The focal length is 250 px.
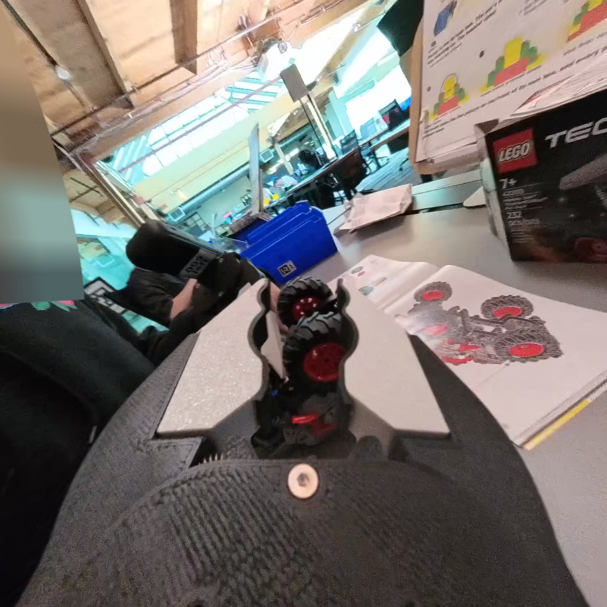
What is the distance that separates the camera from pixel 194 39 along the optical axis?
3759mm

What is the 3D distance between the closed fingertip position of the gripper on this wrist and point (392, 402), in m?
0.097

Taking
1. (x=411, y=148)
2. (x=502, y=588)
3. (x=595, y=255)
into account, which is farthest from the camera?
(x=411, y=148)

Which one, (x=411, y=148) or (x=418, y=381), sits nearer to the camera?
(x=418, y=381)

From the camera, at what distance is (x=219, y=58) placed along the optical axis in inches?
177.92

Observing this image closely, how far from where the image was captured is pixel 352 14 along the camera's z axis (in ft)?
16.105

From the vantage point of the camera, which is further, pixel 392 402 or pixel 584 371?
pixel 584 371

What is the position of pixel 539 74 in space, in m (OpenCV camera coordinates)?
(0.260, -0.252, 0.280)

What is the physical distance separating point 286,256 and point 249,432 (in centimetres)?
58.0

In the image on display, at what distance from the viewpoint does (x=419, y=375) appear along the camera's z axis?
7.6cm

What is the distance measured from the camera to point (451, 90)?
0.375 metres

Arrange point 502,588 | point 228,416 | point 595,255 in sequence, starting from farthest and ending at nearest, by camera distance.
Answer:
point 595,255, point 228,416, point 502,588

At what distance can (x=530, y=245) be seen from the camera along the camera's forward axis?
263 mm

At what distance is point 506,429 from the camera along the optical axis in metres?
0.169

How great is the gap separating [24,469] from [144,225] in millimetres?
195

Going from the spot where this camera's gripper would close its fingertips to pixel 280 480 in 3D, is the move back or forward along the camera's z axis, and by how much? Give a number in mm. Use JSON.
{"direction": "back", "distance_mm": 103}

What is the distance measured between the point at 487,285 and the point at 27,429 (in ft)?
1.409

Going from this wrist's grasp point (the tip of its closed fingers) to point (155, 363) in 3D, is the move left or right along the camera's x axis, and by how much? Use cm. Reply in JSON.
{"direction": "left", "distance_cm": 22.0}

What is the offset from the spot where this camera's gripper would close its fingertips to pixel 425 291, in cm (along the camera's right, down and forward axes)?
(14.4, 0.0, 14.7)

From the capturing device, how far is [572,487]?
134mm

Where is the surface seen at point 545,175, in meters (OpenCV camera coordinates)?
(0.207, -0.109, 0.218)

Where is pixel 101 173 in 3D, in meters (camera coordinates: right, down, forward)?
(-3.381, -2.177, 4.272)

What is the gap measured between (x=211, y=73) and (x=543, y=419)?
6.262 m

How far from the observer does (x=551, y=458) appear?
5.78 inches

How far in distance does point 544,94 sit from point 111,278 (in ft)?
17.238

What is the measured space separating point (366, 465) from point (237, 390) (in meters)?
0.038

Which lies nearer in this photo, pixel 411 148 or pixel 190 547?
pixel 190 547
